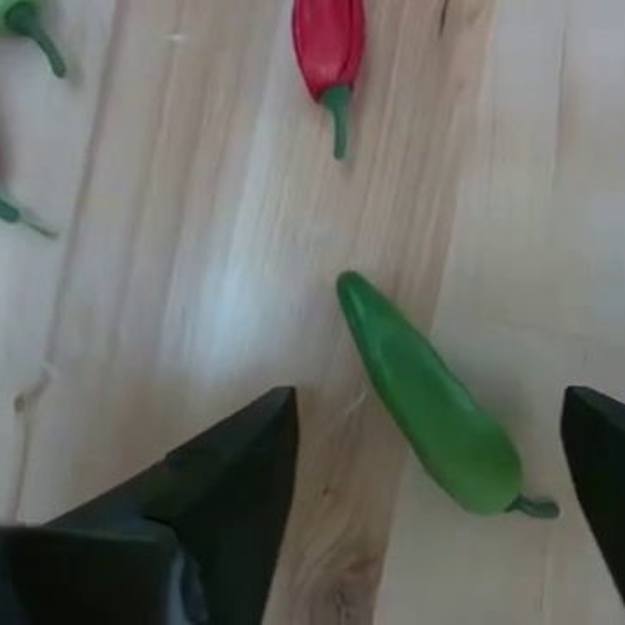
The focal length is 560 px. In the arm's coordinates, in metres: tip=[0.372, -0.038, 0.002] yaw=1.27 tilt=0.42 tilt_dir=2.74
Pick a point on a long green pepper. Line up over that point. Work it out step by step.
Long green pepper: at (460, 441)
Spot straight below the gripper: (431, 416)
Error right in the image: about 0.006 m
Error up in the image: about -0.005 m
Image right, in the arm's axes = (cos(yaw), sin(yaw)) = (cos(1.27), sin(1.27)) = (0.296, 0.955)
Image up, in the arm's axes = (-sin(yaw), cos(yaw)) = (-0.955, 0.296)
Move = error right * image right + error up * image up = 0.006 * (0.296, 0.955) + (-0.005) * (-0.955, 0.296) = (0.007, 0.004) m
Goal = tip + move = (0.372, -0.038) + (0.007, 0.004) = (0.379, -0.034) m
Length of the move = sqrt(0.007^2 + 0.004^2) = 0.008 m
Lined up before the move (within 0.02 m)? 0.008 < 0.02, so yes
